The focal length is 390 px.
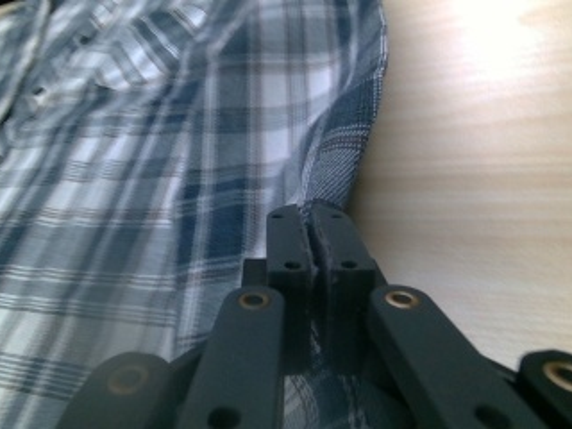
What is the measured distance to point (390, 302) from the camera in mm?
72

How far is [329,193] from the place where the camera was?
157 mm

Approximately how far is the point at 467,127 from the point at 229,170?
0.12m

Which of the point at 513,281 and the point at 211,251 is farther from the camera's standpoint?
the point at 211,251

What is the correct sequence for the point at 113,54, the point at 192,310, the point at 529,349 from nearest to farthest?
1. the point at 529,349
2. the point at 192,310
3. the point at 113,54

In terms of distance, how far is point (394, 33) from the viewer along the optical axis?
253 millimetres

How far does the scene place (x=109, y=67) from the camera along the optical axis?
0.34 meters

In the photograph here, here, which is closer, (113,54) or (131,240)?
(131,240)

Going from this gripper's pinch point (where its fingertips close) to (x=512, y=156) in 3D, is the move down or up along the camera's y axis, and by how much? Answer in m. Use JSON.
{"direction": "up", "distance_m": 0.032}

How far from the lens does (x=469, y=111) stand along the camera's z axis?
7.81 inches

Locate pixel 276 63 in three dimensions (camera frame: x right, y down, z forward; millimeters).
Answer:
(-7, -96, 245)

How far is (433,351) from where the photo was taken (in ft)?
0.19

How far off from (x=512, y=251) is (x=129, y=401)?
0.491ft

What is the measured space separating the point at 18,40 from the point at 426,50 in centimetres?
50.1

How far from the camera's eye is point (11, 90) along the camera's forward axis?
38.4cm

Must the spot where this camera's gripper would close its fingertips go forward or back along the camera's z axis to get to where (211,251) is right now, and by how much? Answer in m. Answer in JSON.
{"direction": "forward", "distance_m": 0.078}

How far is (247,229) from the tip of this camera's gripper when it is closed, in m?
0.08

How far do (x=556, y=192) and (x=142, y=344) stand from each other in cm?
18.8

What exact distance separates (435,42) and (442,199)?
0.12 meters

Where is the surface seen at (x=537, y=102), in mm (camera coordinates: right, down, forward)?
(120, -53, 189)

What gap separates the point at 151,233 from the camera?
0.21 metres

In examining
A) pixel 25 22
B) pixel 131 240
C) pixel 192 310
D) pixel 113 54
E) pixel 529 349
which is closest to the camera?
pixel 529 349

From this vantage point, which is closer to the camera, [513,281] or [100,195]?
[513,281]

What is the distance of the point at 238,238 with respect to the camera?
190 mm

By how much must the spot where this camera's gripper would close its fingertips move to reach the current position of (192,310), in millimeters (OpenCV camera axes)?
(-47, 37, 62)

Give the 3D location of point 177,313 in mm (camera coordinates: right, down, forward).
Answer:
(-50, 46, 177)

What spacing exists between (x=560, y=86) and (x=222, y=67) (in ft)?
0.59
